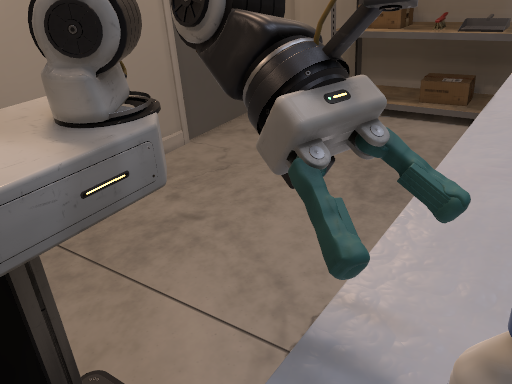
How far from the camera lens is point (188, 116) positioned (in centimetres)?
294.9

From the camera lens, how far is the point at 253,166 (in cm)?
256.0

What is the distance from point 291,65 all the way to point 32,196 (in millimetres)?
278

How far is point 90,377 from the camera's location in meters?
0.986

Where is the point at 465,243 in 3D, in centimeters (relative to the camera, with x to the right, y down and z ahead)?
(21.2, 5.2, 46.3)

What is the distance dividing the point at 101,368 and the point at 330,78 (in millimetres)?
1306

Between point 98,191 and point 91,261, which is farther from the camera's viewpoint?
point 91,261

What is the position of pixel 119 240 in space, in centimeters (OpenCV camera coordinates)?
(-58.3, 20.7, 195.5)

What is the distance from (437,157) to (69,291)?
6.360 feet

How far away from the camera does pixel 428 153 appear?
254.6cm

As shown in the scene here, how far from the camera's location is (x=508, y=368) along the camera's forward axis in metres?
0.179

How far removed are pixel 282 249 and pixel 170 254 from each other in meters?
0.448

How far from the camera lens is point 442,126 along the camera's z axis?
114.70 inches

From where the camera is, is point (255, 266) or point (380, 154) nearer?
point (380, 154)

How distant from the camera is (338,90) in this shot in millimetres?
267

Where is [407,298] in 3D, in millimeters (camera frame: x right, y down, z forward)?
(131, 92, 396)

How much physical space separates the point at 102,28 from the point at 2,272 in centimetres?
26.3

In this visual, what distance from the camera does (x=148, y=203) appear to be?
2.246m

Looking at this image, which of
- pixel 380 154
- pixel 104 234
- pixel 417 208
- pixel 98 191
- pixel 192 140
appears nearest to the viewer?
pixel 380 154

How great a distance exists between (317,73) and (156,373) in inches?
48.41

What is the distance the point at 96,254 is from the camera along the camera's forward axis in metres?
1.871

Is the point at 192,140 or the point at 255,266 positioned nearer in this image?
the point at 255,266

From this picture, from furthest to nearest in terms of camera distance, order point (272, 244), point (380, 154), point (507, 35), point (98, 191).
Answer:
1. point (507, 35)
2. point (272, 244)
3. point (98, 191)
4. point (380, 154)
